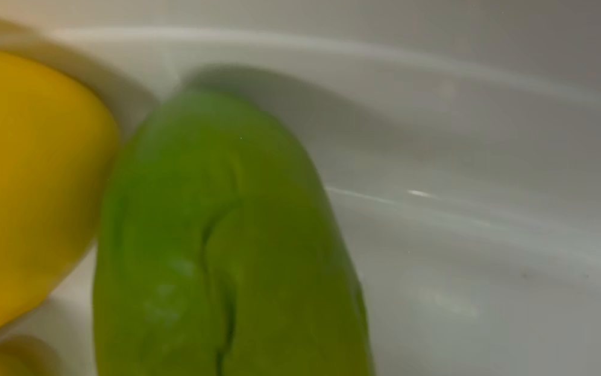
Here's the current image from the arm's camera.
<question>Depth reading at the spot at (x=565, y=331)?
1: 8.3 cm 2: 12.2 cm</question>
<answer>2</answer>
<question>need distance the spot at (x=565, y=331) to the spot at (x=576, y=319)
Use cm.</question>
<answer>0.4 cm.</answer>
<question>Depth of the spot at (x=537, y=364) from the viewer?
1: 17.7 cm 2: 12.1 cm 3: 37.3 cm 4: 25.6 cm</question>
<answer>2</answer>
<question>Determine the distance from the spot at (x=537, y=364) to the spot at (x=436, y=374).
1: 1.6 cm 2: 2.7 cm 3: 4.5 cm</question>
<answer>2</answer>
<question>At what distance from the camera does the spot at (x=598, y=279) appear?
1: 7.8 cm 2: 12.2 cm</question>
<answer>2</answer>
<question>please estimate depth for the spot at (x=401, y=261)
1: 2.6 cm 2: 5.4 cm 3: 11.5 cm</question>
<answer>3</answer>
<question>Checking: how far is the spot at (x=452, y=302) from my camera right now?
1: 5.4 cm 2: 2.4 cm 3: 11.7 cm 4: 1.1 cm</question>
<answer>3</answer>
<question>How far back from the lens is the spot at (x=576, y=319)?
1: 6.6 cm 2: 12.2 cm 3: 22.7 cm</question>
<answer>2</answer>
